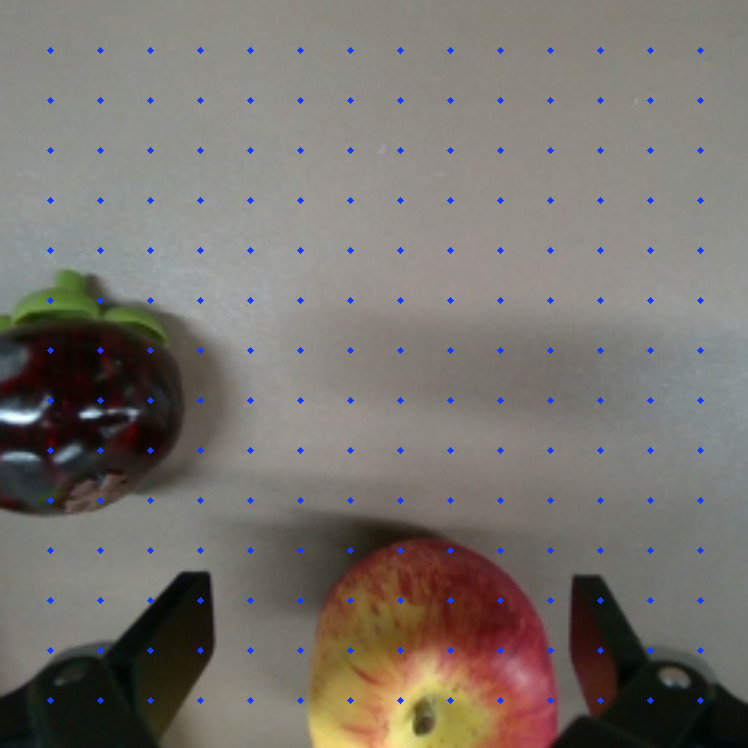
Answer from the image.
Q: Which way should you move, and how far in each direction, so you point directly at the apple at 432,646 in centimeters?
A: right 1 / down 0
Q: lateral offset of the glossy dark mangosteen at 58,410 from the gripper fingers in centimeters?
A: left 8
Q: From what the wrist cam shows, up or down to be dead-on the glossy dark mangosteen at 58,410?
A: up
